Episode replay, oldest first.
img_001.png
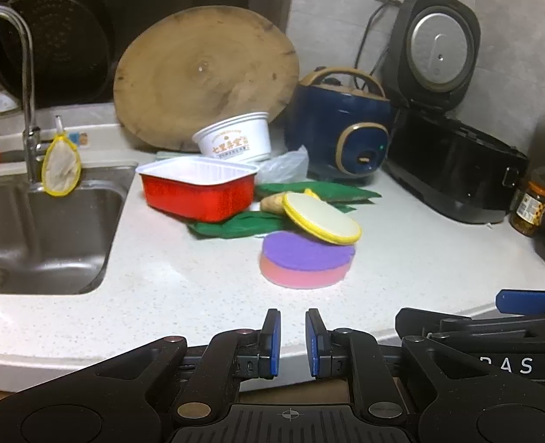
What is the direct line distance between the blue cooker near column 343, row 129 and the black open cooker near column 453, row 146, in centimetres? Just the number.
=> 21.6
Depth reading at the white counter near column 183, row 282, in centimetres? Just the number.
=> 34.5
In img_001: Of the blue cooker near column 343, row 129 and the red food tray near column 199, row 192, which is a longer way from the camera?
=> blue cooker
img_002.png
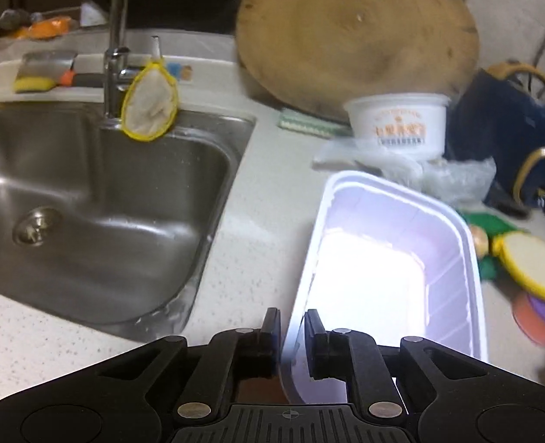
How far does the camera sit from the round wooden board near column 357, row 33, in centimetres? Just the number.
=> 43.8
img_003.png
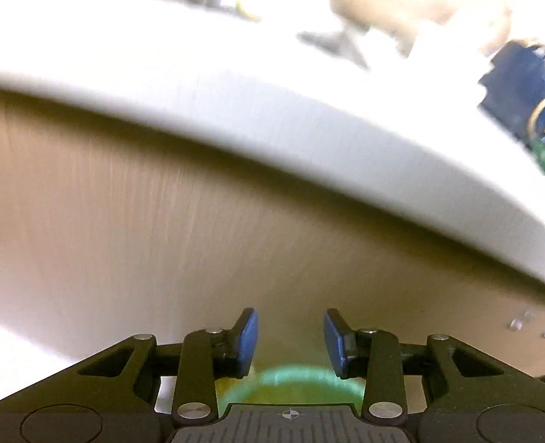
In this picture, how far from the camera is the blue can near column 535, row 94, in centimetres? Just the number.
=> 44.1
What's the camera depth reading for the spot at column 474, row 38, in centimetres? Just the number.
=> 53.0
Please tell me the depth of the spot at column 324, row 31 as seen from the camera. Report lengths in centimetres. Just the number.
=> 58.5
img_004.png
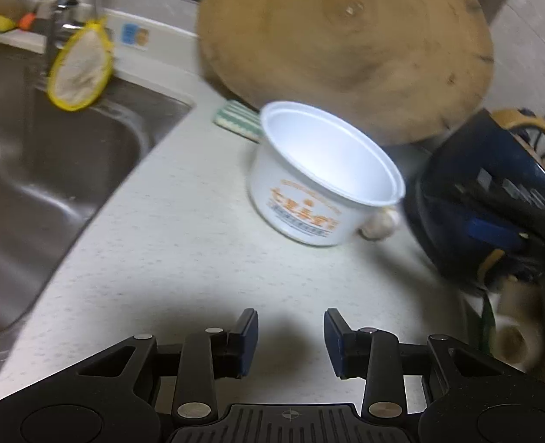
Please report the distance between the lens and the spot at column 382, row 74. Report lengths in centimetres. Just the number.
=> 36.4
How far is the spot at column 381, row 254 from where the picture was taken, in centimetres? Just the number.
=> 34.1
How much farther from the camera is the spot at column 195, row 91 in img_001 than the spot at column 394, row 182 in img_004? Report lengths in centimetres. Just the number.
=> 34.2
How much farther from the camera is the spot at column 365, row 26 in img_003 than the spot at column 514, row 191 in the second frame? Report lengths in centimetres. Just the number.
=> 20.4
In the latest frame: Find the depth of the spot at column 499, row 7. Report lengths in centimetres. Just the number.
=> 31.2
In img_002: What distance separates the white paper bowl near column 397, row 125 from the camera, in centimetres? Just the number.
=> 34.2
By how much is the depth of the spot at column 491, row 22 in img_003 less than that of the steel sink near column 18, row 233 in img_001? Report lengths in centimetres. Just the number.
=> 9.1
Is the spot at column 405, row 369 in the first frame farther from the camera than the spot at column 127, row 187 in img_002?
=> Nope
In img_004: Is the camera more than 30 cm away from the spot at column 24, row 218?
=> Yep
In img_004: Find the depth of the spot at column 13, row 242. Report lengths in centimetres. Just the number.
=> 37.9
